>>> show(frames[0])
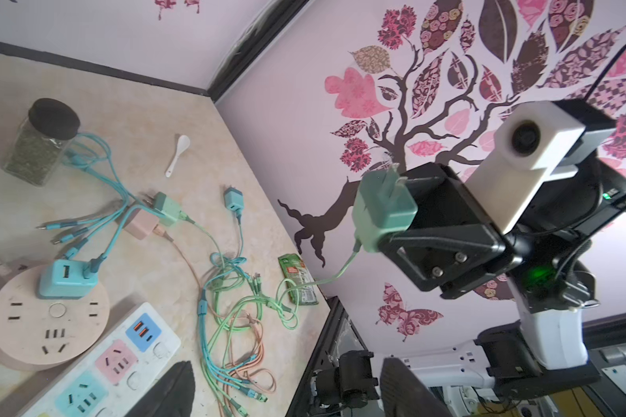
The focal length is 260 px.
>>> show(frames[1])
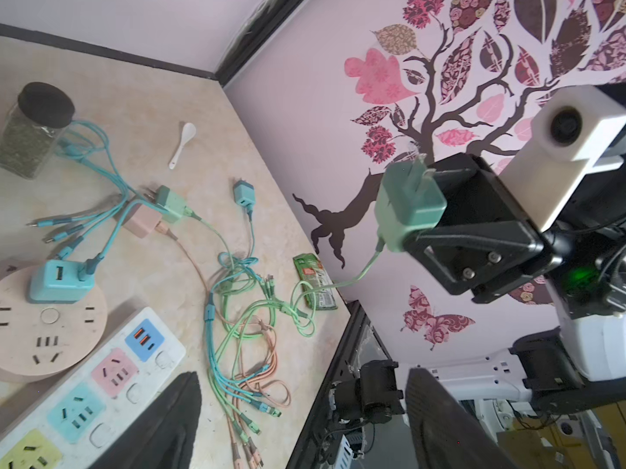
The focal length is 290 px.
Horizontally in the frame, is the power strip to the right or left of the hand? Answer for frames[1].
left
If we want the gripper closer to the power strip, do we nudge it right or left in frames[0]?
left
